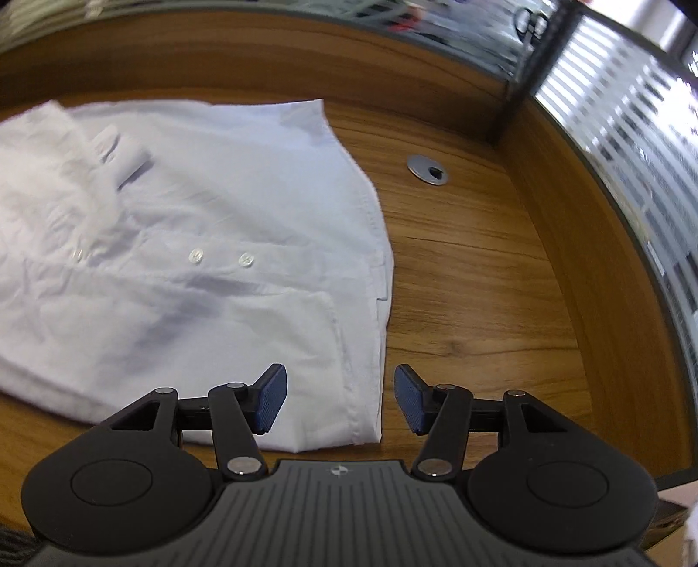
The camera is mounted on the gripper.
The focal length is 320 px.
Q1. How far from the surface at [131, 128] is the surface at [513, 430] (cm)?
A1. 44.7

Q2. Can you tell me whether the surface at [222, 398] or the surface at [87, 377] is closer to the camera?
A2. surface at [222, 398]

Q3. I want to know how far the surface at [131, 128] is from the camera. Answer in cm.
A3. 29.5

